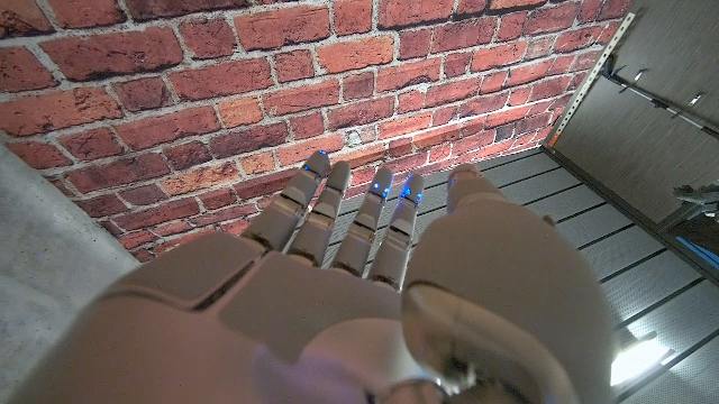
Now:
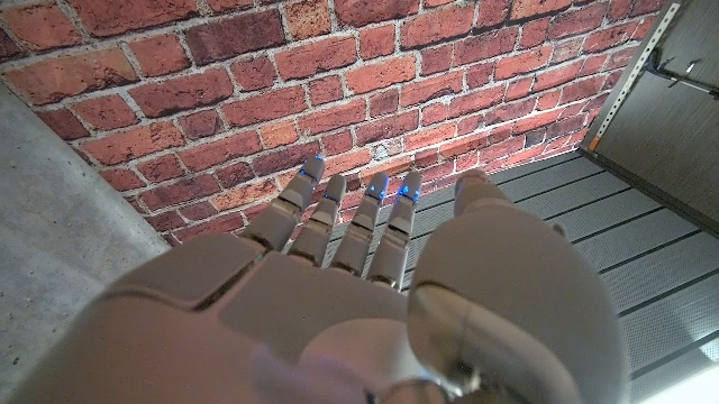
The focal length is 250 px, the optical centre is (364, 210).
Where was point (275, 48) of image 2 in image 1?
[235, 11]
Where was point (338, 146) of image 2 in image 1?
[308, 129]
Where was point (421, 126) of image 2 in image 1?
[397, 113]
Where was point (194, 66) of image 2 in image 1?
[131, 22]
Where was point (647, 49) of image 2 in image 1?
[604, 55]
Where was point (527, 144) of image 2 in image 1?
[497, 138]
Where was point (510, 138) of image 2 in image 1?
[482, 132]
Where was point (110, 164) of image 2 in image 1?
[20, 135]
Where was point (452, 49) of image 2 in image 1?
[431, 34]
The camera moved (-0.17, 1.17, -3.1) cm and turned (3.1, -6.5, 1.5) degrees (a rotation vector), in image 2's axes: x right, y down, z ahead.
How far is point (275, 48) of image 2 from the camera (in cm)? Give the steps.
Same point in image 1: (235, 11)
Lens distortion: small, but non-square pixels can throw off triangulation
Depth: about 52.2 cm
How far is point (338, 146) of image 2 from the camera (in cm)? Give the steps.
Same point in image 1: (308, 129)
Lens distortion: small
Corrected for the turn = (308, 129) rotated by (-3.1, 6.5, -1.5) degrees = (336, 146)
Shift in x = 336 - 338 = -2 px, too small to triangulate
Depth: about 71.1 cm
